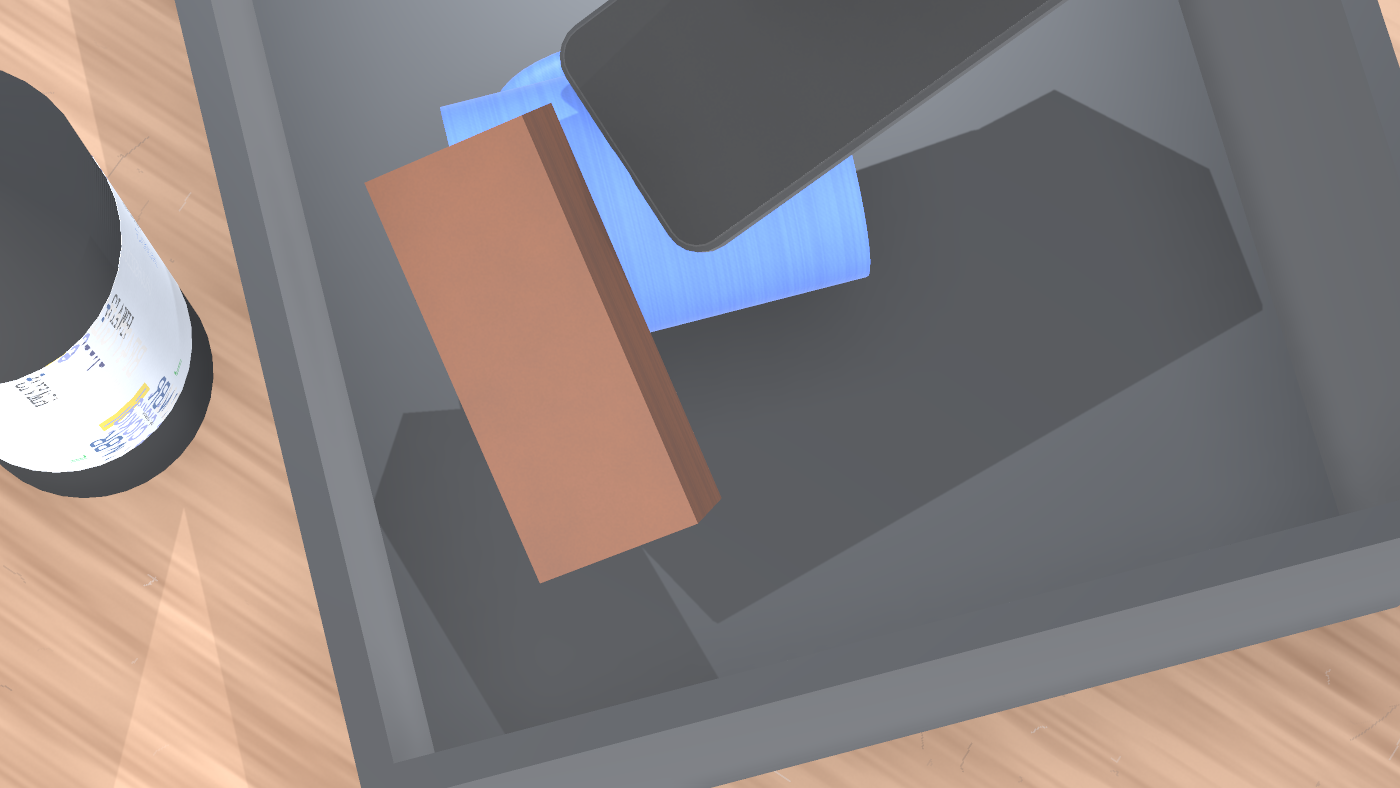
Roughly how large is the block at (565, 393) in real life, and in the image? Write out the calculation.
Physical size ≈ 12.0 cm
Edge pixels: (458, 143), (632, 547)
Apparent size = √((632 − 458)² + (547 − 143)²) = 440 px
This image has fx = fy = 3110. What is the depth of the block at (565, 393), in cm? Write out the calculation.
Distance = focal length × physical size ÷ apparent size = 3110 × 12.0 ÷ 440 = 84.8 cm
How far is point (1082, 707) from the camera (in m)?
0.931
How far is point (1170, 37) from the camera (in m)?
0.974
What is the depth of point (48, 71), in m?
0.978
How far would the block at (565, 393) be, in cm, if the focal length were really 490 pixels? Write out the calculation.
Distance = focal length × physical size ÷ apparent size = 490 × 12.0 ÷ 440 = 13.4 cm
